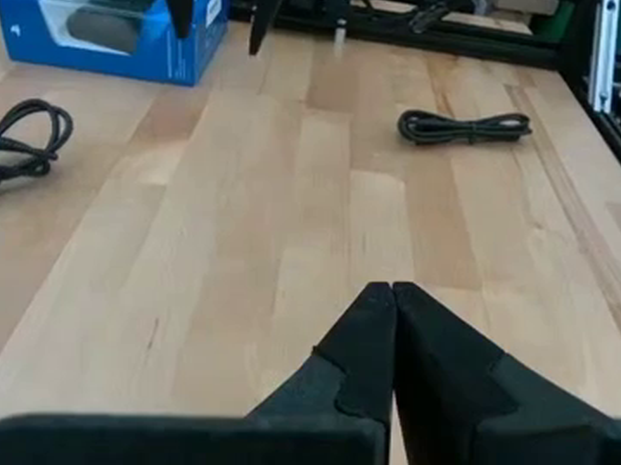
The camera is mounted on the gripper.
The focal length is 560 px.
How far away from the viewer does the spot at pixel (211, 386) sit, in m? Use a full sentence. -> The distance from the camera to the spot at pixel (211, 386) is 0.307 meters.
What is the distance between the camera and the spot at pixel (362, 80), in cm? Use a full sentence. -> The depth of the spot at pixel (362, 80) is 63.0 centimeters.
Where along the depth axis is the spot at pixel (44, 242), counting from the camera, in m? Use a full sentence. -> From the lens, the spot at pixel (44, 242) is about 0.373 meters away.
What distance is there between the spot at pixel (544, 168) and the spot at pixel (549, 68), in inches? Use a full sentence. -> The actual distance between the spot at pixel (544, 168) and the spot at pixel (549, 68) is close to 10.8 inches.
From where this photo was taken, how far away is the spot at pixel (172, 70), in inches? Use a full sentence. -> The spot at pixel (172, 70) has a depth from the camera of 21.7 inches.
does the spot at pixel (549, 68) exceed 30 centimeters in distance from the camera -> yes
